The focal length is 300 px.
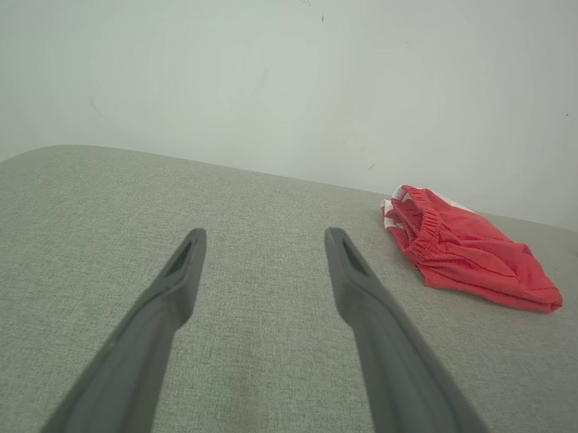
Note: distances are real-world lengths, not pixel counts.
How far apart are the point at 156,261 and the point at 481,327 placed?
292mm

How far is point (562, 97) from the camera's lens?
0.647 meters

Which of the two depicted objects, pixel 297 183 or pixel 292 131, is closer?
pixel 297 183

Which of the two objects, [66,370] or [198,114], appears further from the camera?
[198,114]

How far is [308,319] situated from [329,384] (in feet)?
0.164

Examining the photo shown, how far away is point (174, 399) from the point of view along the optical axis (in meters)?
0.160

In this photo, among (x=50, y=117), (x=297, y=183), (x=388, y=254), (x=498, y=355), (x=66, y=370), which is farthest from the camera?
(x=50, y=117)

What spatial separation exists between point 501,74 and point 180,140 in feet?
2.160

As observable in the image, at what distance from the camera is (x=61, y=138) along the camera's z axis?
561 millimetres

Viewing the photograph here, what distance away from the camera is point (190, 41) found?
51.8 centimetres

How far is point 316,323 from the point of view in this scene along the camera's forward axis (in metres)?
0.226

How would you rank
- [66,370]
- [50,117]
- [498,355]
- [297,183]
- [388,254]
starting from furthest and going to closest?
[50,117] → [297,183] → [388,254] → [498,355] → [66,370]

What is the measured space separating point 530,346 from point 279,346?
0.230 meters

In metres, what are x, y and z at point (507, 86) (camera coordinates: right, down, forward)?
(0.444, -0.264, 0.625)

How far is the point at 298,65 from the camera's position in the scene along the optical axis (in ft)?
1.841

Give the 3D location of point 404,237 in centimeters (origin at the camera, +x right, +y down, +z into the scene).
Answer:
(13.1, 2.4, 34.0)

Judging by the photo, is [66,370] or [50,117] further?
[50,117]

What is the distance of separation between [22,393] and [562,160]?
1.008 m

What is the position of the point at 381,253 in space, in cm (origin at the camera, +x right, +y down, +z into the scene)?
(10.0, 4.1, 32.5)

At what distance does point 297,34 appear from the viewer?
0.537 metres

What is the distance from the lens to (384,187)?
27.68 inches

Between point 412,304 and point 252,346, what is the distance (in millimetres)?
154

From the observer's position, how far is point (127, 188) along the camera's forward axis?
0.330 metres
